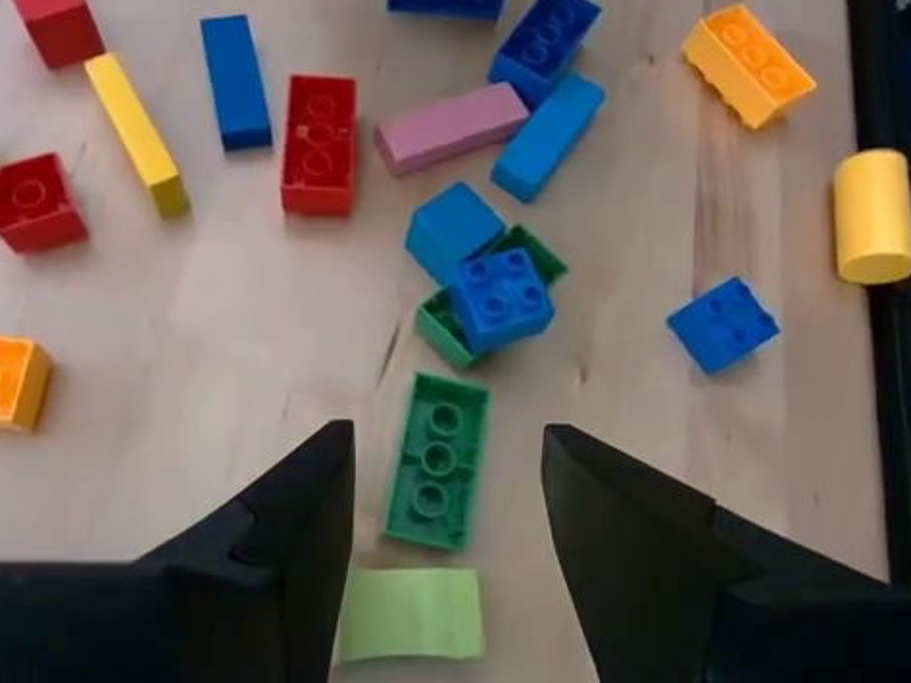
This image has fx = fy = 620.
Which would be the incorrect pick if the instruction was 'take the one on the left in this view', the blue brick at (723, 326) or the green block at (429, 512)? The blue brick
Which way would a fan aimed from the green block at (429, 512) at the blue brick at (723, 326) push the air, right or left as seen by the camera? Right
